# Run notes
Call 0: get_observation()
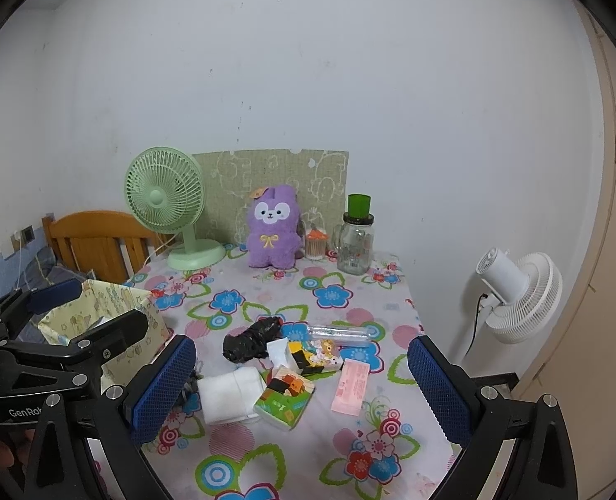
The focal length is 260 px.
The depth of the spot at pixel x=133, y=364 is 29.4 cm.
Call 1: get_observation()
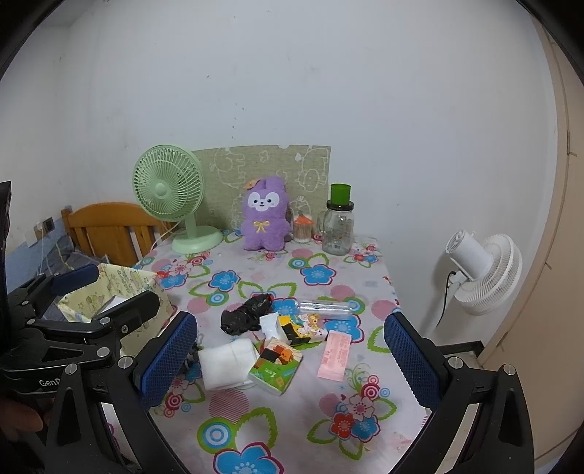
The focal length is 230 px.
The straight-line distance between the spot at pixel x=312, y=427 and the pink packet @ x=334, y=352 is 13.0 cm.
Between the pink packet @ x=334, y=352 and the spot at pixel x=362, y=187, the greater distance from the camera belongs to the spot at pixel x=362, y=187.
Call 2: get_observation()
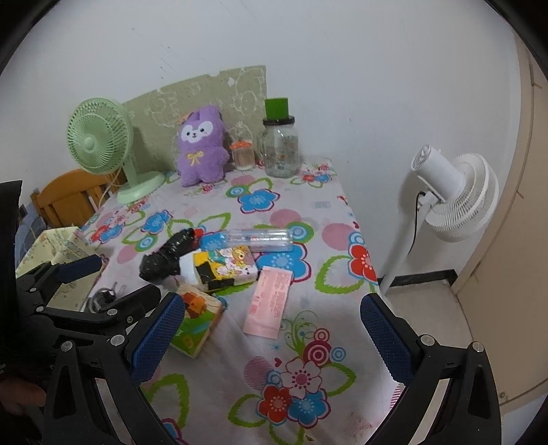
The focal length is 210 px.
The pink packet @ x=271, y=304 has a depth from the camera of 23.1 cm.
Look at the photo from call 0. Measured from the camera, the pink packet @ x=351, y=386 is 31.1 cm away.
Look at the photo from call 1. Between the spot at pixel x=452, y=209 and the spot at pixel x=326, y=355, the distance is 66.5 cm.
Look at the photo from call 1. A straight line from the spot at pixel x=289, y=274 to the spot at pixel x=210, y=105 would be 58.1 cm long.
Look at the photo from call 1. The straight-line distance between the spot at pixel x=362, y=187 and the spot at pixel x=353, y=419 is 61.1 cm.
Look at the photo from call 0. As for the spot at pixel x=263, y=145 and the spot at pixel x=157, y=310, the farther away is the spot at pixel x=263, y=145.
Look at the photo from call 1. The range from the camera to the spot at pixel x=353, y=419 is 22.3 cm.
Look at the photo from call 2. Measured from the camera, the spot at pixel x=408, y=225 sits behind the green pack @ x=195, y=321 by 52.6 cm.
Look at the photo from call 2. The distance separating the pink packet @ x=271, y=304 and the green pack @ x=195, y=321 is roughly 8.6 cm.
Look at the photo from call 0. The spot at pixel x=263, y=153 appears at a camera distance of 66.0 cm.
